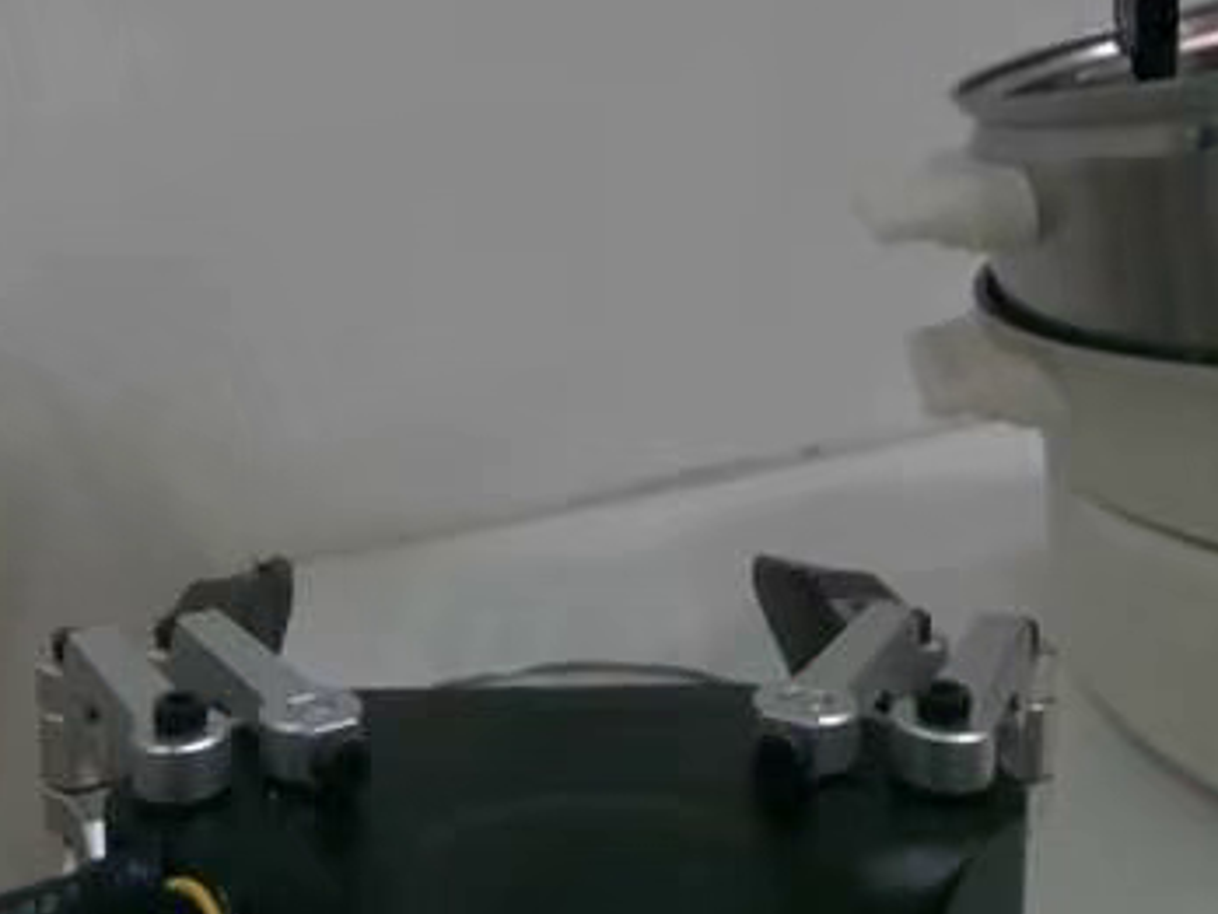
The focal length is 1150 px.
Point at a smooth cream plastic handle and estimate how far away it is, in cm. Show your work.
Pixel: (964, 204)
Endpoints: (855, 201), (1034, 201)
Apparent span = 1034 - 855 = 179 px
True span ≈ 5.4 cm
Distance = focal length × true span / apparent span = 1150 × 5.4 / 179 = 34.7 cm
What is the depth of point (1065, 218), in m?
0.329
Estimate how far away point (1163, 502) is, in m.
0.324
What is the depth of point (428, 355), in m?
0.722
